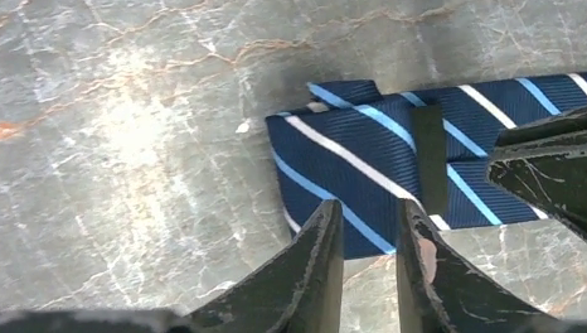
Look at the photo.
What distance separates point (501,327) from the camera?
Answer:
approx. 66 millimetres
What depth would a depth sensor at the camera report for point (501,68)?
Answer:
approx. 223 millimetres
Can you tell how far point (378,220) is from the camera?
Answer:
approx. 196 millimetres
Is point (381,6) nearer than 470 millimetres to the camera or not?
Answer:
yes
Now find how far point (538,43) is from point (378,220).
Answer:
approx. 108 millimetres
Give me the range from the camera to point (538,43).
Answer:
approx. 223 millimetres
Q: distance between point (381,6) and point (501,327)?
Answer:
approx. 171 millimetres
